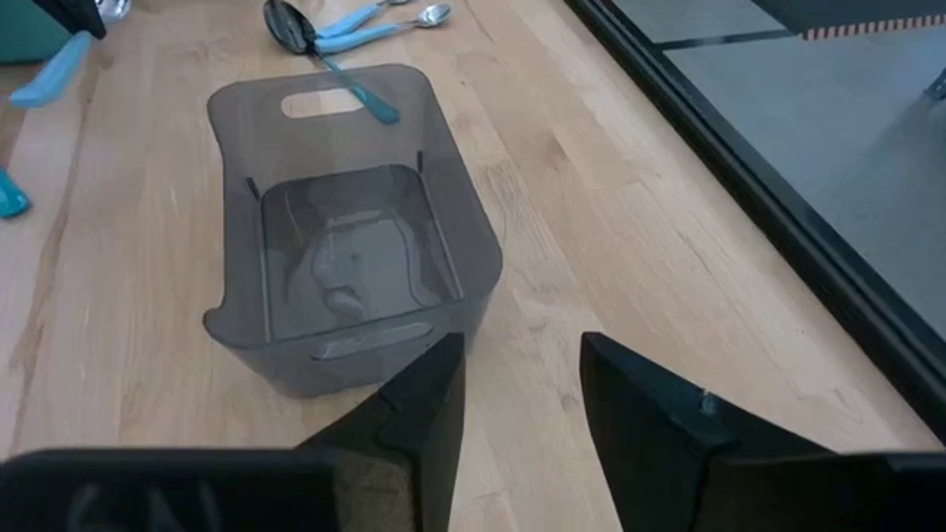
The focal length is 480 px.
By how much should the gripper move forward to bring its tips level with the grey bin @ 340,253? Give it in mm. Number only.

216

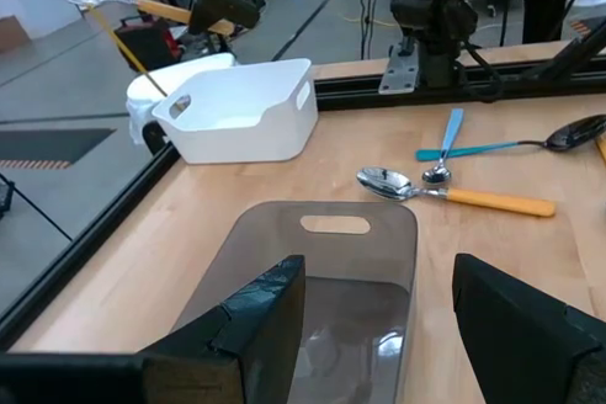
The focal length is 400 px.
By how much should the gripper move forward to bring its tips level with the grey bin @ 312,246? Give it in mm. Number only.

207

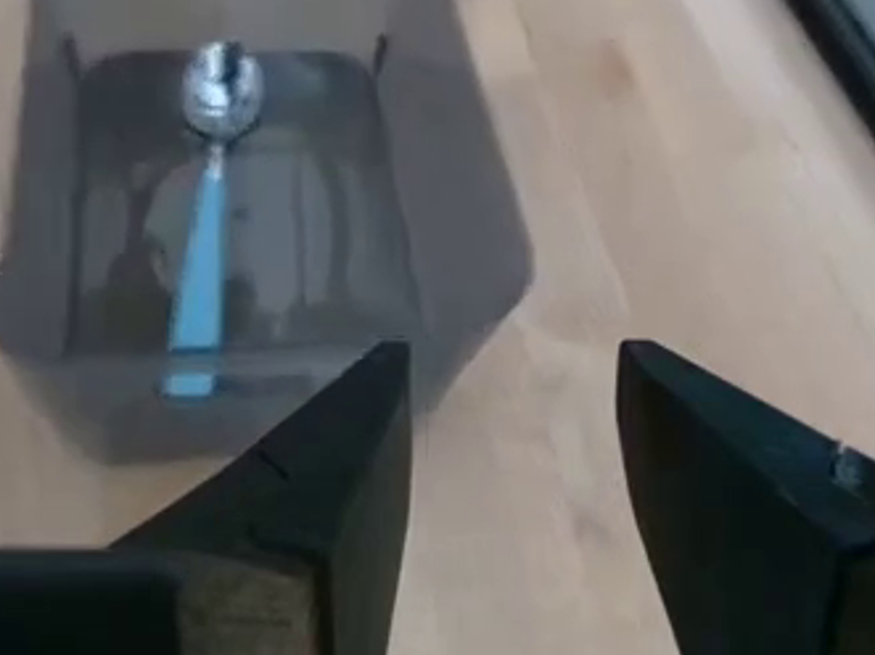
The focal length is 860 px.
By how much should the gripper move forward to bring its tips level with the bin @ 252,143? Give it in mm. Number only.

231

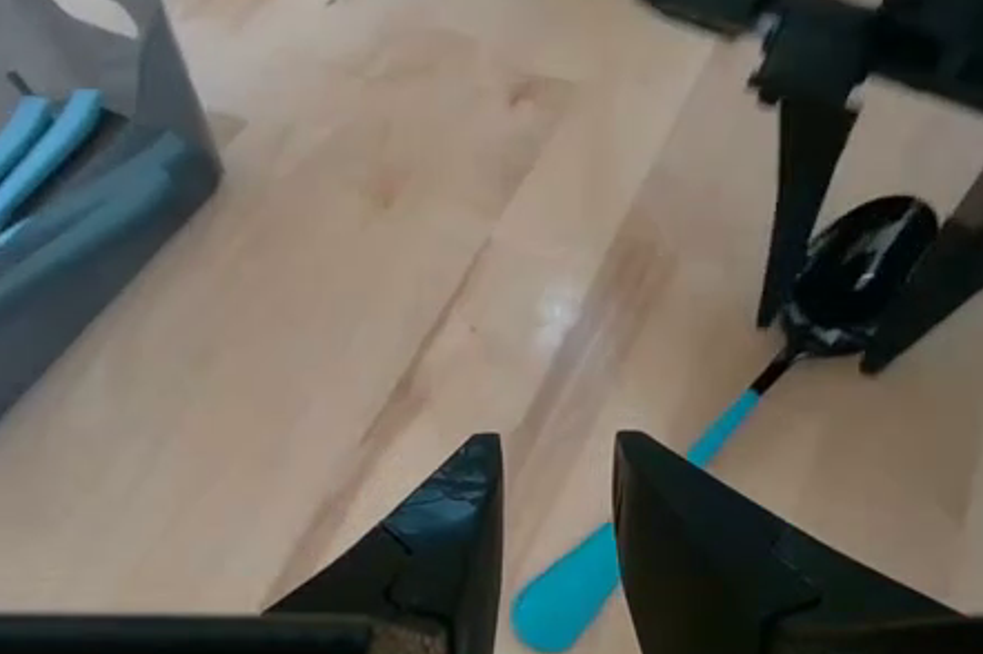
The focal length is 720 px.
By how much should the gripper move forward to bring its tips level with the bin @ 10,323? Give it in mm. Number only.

175

